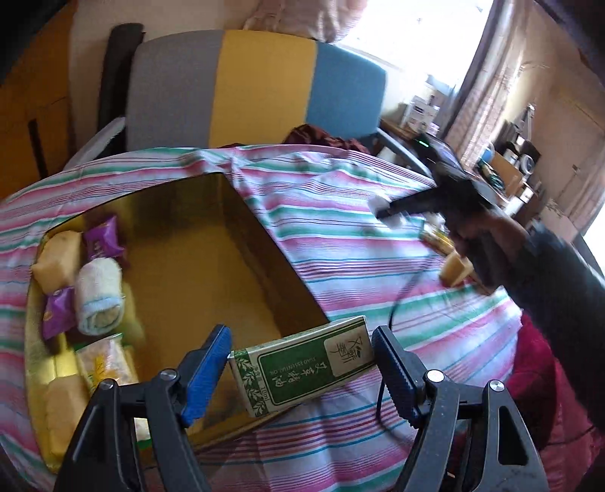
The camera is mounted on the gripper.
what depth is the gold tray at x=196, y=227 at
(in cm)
About 27.4 cm.
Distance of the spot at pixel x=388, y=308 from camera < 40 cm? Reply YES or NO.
YES.
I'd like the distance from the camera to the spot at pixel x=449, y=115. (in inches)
The camera is 44.5 in from the spot at pixel x=449, y=115.
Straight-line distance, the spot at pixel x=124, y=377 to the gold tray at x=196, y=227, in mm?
About 199 mm apart.
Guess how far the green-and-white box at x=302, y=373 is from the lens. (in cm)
Approximately 9.6 cm.
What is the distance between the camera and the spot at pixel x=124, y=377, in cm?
It's roughly 13.0 cm from the lens.
